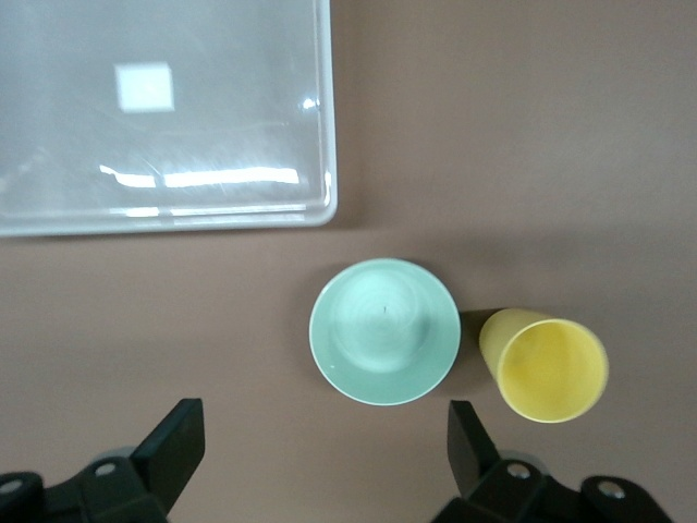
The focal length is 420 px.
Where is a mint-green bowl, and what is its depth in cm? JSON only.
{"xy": [383, 320], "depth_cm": 37.6}
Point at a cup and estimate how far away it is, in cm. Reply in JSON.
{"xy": [546, 360], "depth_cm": 35.8}
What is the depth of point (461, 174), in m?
0.360
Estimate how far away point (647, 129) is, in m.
0.354
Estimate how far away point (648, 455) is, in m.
0.388
